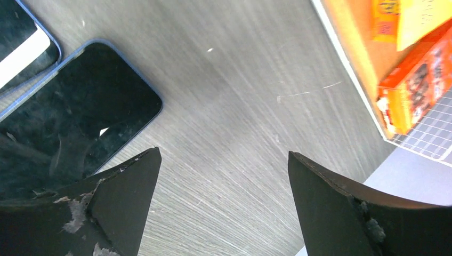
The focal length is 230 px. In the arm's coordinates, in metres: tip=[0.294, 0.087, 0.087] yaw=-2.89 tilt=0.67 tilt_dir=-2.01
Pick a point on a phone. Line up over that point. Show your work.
Phone: pixel (80, 112)
Where the gripper would land: (187, 119)
Error right in the picture: about -0.081 m
Error up in the picture: about 0.021 m
Picture right, in the arm's axes = (cos(yaw), sin(yaw)) = (cos(-2.89), sin(-2.89)) = (-0.969, -0.249)
Picture up, in the arm's axes = (-sin(yaw), cos(yaw)) = (0.249, -0.969)
Move = error right * picture right + error up * picture up = -0.081 * (-0.969, -0.249) + 0.021 * (0.249, -0.969) = (0.084, 0.000) m
Target = tip + move = (0.294, 0.087) + (0.084, 0.000) = (0.378, 0.087) m
Length of the move = sqrt(0.084^2 + 0.000^2) = 0.084 m
Lined up to begin with (within 0.02 m)? 0.084 >= 0.02, so no
